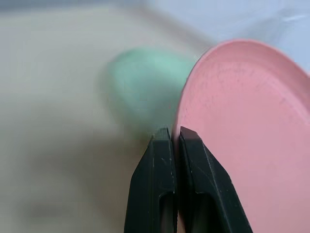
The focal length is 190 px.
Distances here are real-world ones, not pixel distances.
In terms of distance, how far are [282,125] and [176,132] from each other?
143 millimetres

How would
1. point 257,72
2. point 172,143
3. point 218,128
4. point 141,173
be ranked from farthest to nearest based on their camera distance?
point 257,72 → point 218,128 → point 172,143 → point 141,173

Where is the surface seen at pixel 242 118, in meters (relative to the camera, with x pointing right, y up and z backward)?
(0.069, -0.001, -0.152)

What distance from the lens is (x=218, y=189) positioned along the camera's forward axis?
62mm

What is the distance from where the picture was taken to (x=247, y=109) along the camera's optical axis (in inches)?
6.24

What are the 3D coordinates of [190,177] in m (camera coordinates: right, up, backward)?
(0.012, -0.021, -0.065)

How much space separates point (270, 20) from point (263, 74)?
19.44 inches

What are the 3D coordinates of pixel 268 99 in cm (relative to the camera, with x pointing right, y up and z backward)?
(10.3, 1.6, -17.4)

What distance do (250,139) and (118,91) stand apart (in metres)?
0.149

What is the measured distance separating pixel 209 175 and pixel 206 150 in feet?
0.038

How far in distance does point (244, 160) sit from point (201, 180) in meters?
0.091

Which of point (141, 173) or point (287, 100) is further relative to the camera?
point (287, 100)

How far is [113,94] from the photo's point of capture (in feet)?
0.720

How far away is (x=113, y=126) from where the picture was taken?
0.186 m

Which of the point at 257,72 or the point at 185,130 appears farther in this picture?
the point at 257,72

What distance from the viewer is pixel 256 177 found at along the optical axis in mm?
138

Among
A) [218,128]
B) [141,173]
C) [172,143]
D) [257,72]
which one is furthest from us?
[257,72]

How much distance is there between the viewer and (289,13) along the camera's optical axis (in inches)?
20.71

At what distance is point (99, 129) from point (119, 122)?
0.024m

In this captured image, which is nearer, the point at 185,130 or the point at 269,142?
the point at 185,130

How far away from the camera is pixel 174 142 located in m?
0.084

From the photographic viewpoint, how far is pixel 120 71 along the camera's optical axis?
25.7 centimetres

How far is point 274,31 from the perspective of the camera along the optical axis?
559mm
